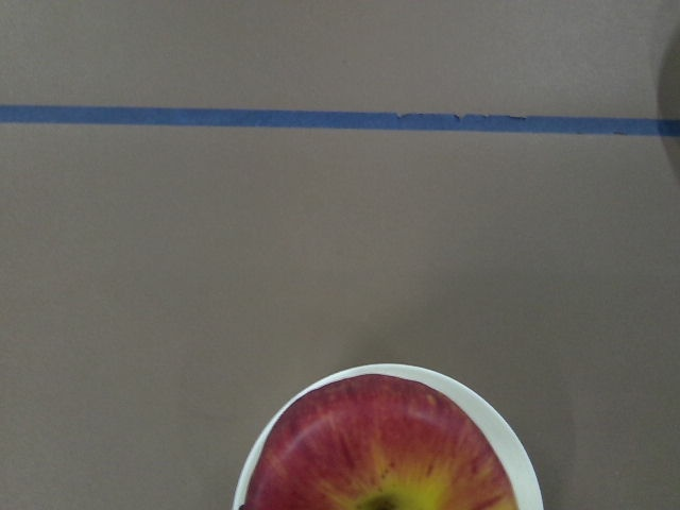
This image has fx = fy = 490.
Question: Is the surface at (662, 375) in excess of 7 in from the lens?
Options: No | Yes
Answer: Yes

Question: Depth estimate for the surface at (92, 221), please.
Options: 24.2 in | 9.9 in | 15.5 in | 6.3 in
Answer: 9.9 in

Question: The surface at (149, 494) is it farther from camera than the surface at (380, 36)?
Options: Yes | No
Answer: No

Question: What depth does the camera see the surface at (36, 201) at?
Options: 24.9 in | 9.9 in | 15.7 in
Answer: 9.9 in

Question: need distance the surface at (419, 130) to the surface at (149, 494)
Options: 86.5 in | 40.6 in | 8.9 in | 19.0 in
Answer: 8.9 in

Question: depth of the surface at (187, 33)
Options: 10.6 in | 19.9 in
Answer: 10.6 in

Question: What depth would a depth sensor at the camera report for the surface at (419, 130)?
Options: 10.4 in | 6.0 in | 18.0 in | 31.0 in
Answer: 10.4 in

